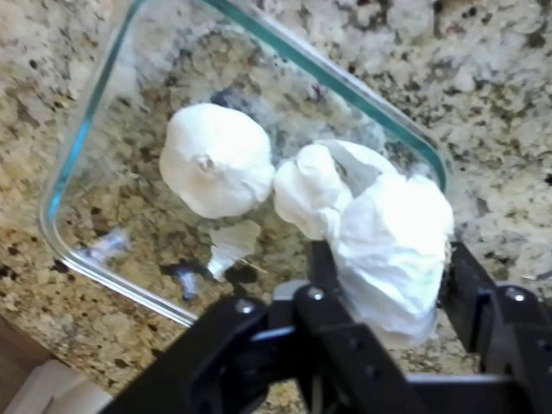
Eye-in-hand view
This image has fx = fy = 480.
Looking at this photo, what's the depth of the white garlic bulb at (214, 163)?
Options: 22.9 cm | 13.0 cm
22.9 cm
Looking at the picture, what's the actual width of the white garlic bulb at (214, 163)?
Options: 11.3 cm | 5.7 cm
5.7 cm
